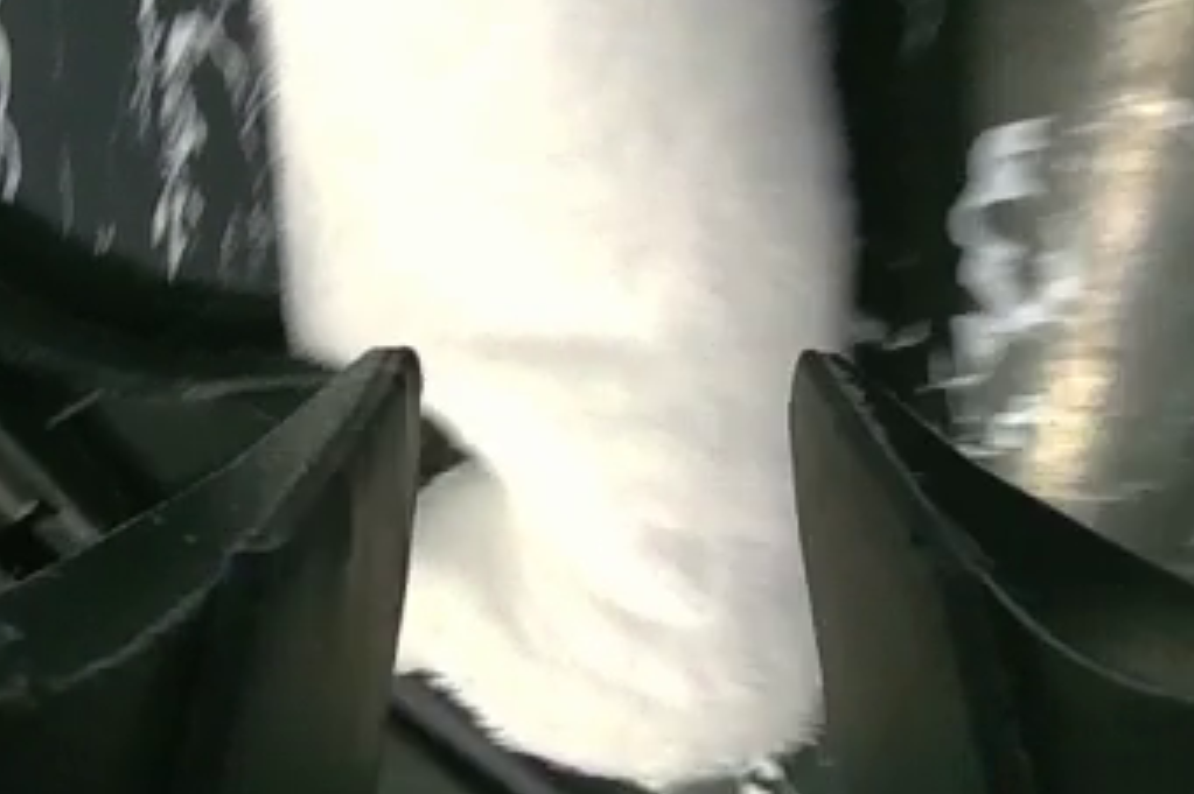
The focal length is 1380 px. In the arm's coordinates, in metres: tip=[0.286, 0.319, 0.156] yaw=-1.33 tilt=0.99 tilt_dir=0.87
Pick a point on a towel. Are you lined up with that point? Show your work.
Towel: pixel (568, 176)
Spot straight below the gripper: (1138, 229)
Offset right in the picture ≈ -0.081 m
Offset up in the picture ≈ 0.012 m
Picture right, in the arm's axes = (cos(yaw), sin(yaw)) = (cos(-1.33), sin(-1.33)) = (0.238, -0.971)
Picture up, in the arm's axes = (-sin(yaw), cos(yaw)) = (0.971, 0.238)
Move = offset right * picture right + offset up * picture up = -0.081 * (0.238, -0.971) + 0.012 * (0.971, 0.238) = (-0.008, 0.082) m
Goal = tip + move = (0.286, 0.319) + (-0.008, 0.082) = (0.278, 0.401) m
Distance to move = sqrt((-0.008)^2 + 0.082^2) = 0.082 m
Lined up (within 0.02 m)? 0.082 >= 0.02, so no
